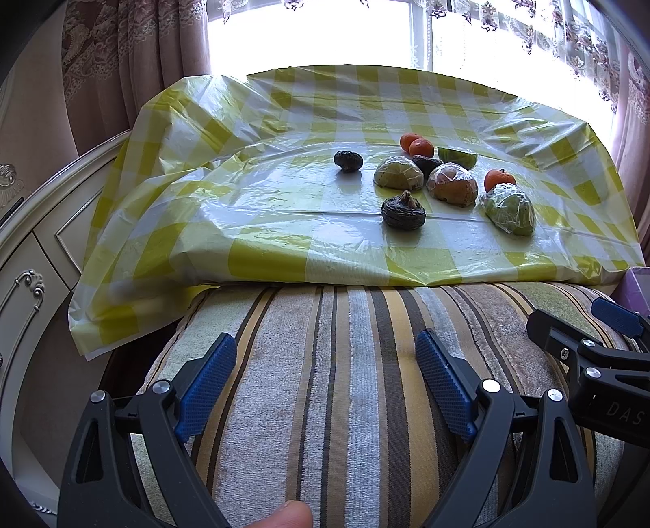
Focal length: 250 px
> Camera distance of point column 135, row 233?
Estimated at 22.6 centimetres.
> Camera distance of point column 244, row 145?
Estimated at 43.7 centimetres.
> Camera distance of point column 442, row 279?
Estimated at 16.8 centimetres.
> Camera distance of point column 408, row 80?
Estimated at 51.1 centimetres.
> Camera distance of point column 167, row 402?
Estimated at 6.1 centimetres.
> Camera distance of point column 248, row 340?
Estimated at 13.5 centimetres.
